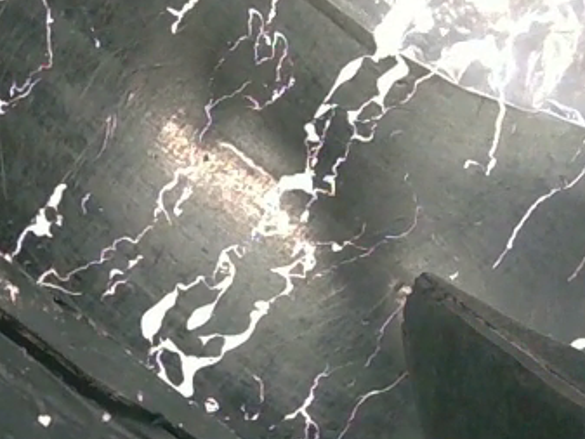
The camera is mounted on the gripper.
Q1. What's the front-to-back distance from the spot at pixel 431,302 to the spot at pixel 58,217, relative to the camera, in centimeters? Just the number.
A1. 17.3

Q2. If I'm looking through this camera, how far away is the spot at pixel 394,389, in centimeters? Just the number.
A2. 33.3

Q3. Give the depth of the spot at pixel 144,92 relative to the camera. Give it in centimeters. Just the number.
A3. 29.9

